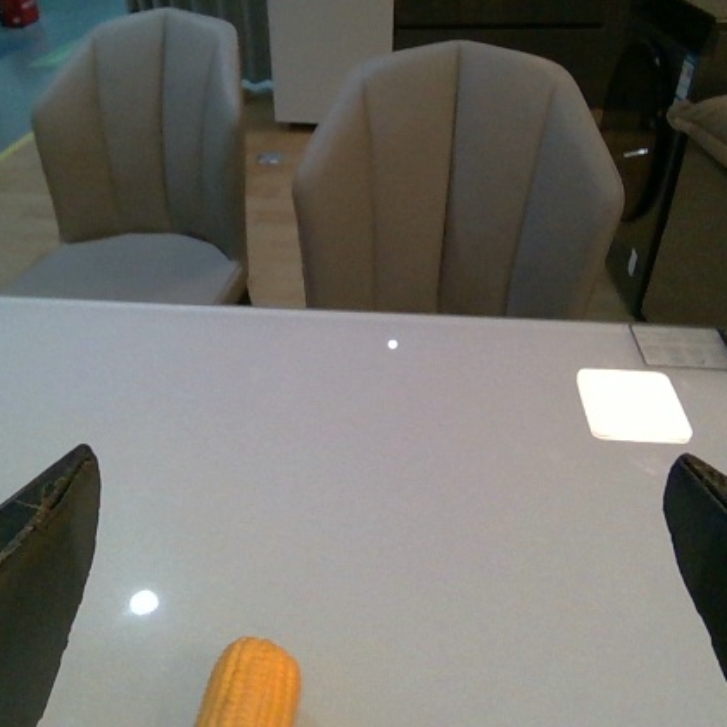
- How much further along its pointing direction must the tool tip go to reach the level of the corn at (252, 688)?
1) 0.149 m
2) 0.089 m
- 1
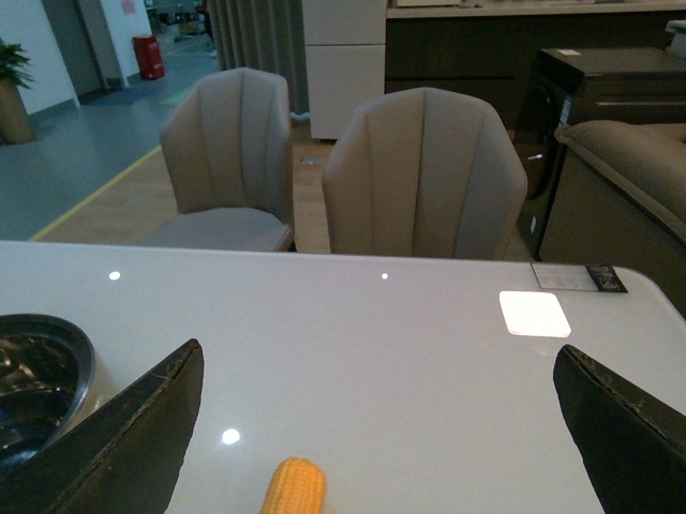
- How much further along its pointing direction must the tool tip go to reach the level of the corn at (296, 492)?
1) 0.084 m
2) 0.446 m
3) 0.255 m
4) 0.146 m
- 4
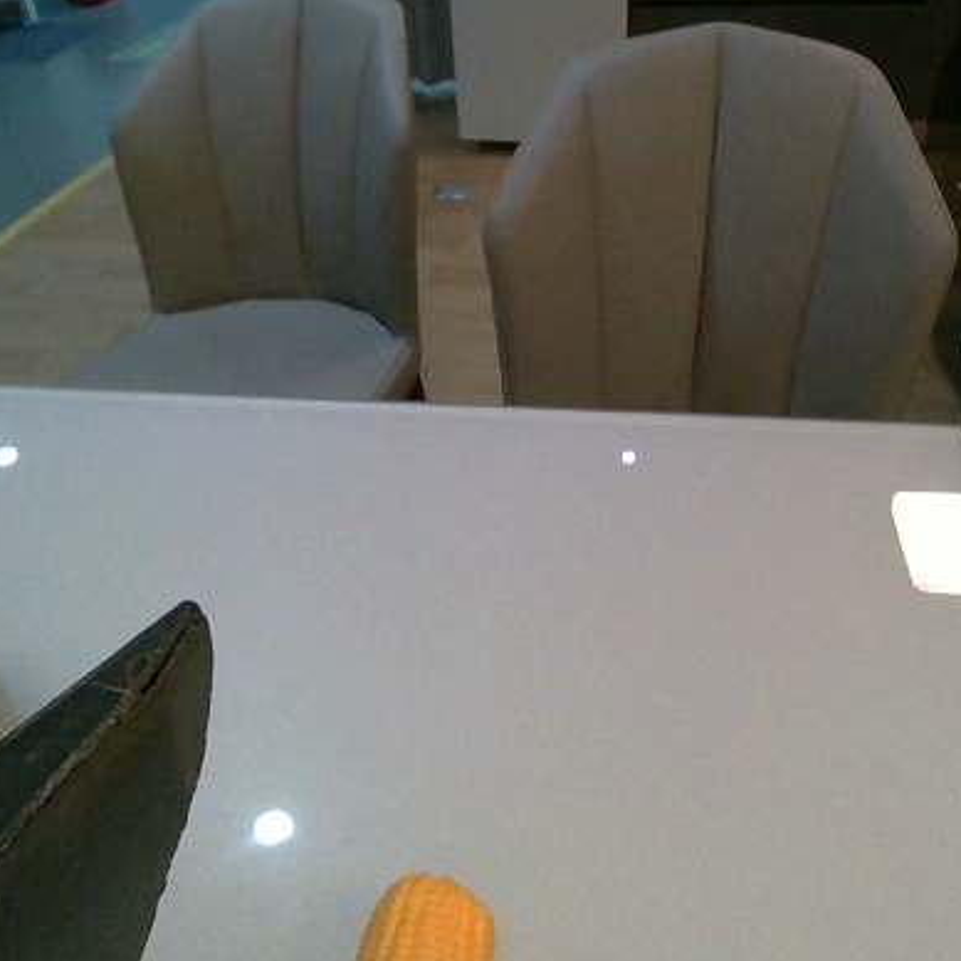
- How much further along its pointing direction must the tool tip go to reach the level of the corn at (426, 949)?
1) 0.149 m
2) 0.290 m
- 1
